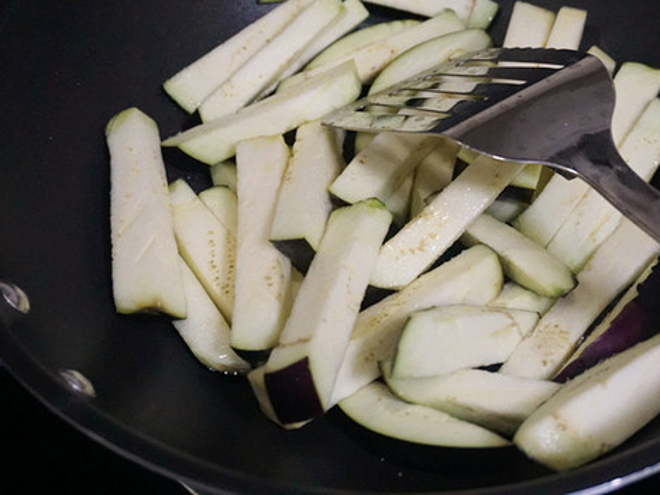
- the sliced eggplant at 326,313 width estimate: 2.0cm
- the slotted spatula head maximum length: 10.0cm
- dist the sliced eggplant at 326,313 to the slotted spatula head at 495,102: 9.5cm
